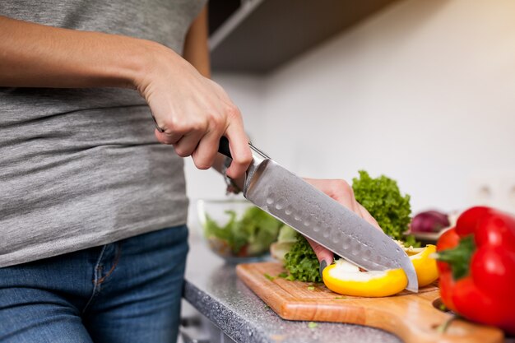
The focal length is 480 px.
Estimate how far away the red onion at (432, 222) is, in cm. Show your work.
Opposite edges: (410, 223), (450, 222)
True size ≈ 8.8 cm
Size in pixels = √((450 − 410)² + (223 − 222)²) = 40 px
Distance = focal length × true size ÷ size in pixels = 480 × 8.8 ÷ 40 = 105.6 cm
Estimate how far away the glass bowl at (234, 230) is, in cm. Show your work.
Opposite edges: (200, 225), (282, 225)
True size ≈ 21.0 cm
Size in pixels = 282 − 200 = 82 px
Distance = focal length × true size ÷ size in pixels = 480 × 21.0 ÷ 82 = 122.9 cm
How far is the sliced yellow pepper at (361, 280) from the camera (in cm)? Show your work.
Opposite edges: (322, 273), (406, 287)
True size ≈ 11.7 cm
Size in pixels = √((406 − 322)² + (287 − 273)²) = 85 px
Distance = focal length × true size ÷ size in pixels = 480 × 11.7 ÷ 85 = 66.1 cm
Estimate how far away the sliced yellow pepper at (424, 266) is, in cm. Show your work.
Opposite edges: (417, 247), (423, 287)
True size ≈ 5.8 cm
Size in pixels = √((423 − 417)² + (287 − 247)²) = 40 px
Distance = focal length × true size ÷ size in pixels = 480 × 5.8 ÷ 40 = 69.6 cm
